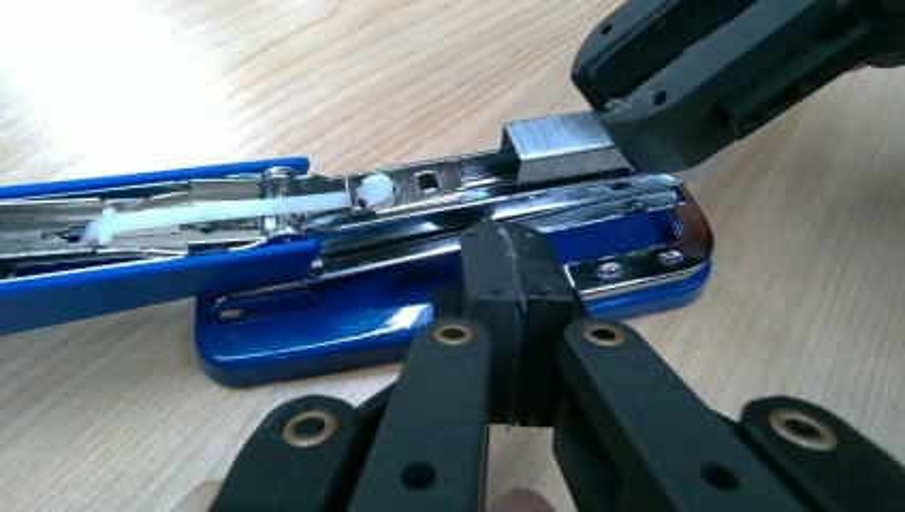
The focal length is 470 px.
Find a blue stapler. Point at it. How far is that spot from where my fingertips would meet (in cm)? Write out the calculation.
Where the fingertips would meet: at (492, 287), depth ≈ 11.4 cm
Blue stapler: at (310, 257), depth ≈ 9.3 cm
Ahead = object depth − fingertip depth = 9.3 − 11.4 = -2.1 cm
Right of the fingertips ≈ -3.8 cm
Down from the fingertips ≈ -0.7 cm
Total distance = √(ahead² + right² + down²) = √((-2.1)² + (-3.8)² + (-0.7)²) = 4.4 cm
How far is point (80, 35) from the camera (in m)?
0.17
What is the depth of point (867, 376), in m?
0.12
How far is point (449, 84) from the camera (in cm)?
17.5
